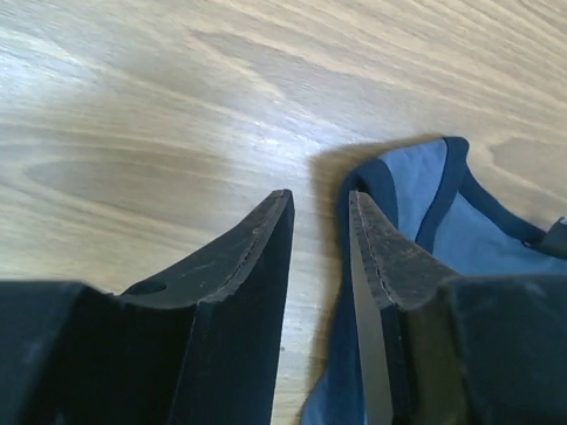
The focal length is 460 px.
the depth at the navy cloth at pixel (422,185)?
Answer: ~247 millimetres
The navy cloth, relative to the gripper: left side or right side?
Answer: right
